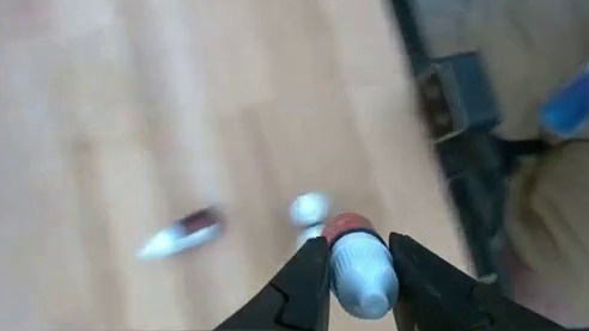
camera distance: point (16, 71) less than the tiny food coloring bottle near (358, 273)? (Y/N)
N

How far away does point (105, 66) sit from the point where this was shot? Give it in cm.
Approximately 26.5 cm

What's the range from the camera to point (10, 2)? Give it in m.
Approximately 0.273 m

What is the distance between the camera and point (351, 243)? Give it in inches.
Approximately 3.8 in

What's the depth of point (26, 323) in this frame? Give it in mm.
Approximately 240 mm

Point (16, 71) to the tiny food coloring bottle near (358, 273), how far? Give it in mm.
Approximately 278 mm

